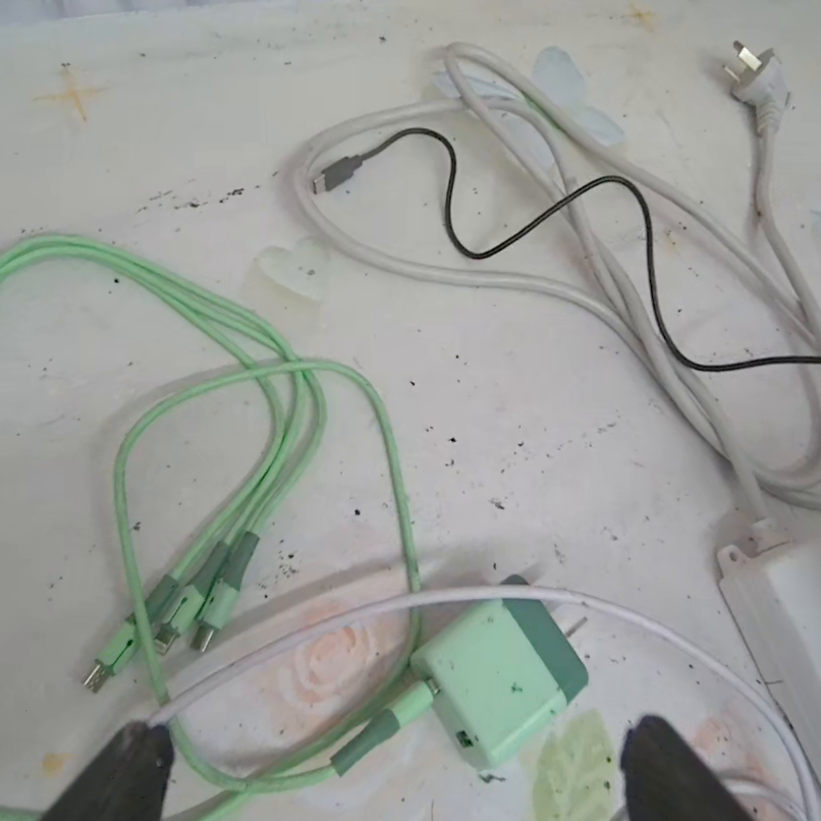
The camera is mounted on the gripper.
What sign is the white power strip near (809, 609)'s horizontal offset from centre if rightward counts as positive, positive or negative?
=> positive
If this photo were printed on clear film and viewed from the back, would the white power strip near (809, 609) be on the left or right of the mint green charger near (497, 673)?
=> left
